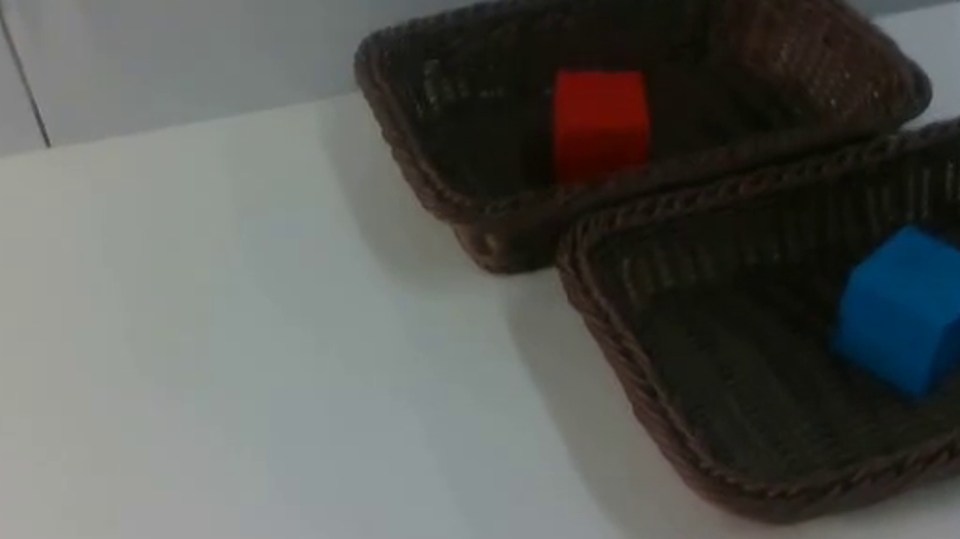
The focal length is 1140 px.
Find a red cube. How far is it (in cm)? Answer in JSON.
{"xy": [601, 106], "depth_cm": 63.2}
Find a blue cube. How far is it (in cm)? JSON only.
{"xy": [912, 307], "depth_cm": 51.9}
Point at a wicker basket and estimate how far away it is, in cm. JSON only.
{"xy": [763, 65], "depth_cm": 73.0}
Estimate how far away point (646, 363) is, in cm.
50.9
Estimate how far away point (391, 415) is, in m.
0.579
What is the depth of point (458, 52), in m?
0.709
